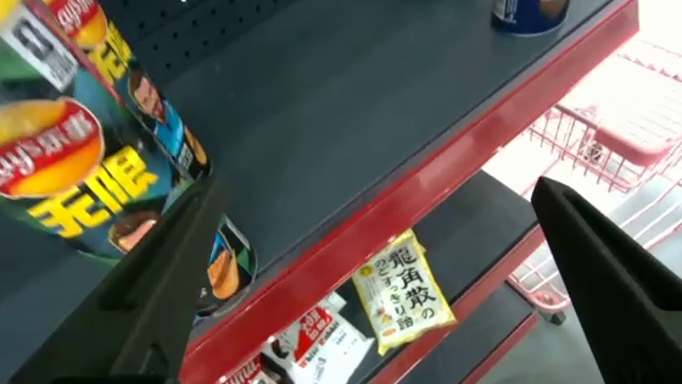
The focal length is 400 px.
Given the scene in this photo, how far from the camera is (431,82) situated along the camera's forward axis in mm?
357

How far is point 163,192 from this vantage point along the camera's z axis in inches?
7.84

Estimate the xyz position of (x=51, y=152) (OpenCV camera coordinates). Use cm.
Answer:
(-11.3, -1.5, 16.0)

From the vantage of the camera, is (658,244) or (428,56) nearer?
(428,56)

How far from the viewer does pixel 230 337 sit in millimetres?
278

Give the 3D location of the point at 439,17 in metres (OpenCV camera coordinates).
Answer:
(0.100, -0.177, 0.413)

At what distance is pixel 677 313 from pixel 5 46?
0.636 ft

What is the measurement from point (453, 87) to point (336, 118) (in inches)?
4.10

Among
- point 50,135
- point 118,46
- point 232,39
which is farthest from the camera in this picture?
point 232,39

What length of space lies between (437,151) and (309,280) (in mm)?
140

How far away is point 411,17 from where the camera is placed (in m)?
0.426

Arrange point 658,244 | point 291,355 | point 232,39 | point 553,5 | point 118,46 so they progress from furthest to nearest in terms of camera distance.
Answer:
point 658,244 → point 291,355 → point 232,39 → point 553,5 → point 118,46

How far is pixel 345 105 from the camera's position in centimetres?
36.7

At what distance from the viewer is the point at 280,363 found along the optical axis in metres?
0.621

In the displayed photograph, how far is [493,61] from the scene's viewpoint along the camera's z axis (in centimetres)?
35.3

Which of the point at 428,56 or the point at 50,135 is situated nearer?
the point at 50,135

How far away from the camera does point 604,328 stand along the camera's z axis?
0.089 m

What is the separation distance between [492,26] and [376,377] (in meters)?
0.511

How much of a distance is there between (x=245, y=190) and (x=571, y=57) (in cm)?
31.0

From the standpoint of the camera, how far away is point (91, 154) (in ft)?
0.558

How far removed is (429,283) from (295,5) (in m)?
0.454

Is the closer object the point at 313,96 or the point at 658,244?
the point at 313,96

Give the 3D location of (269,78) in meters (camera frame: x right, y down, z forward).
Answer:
(-0.073, -0.116, 0.422)
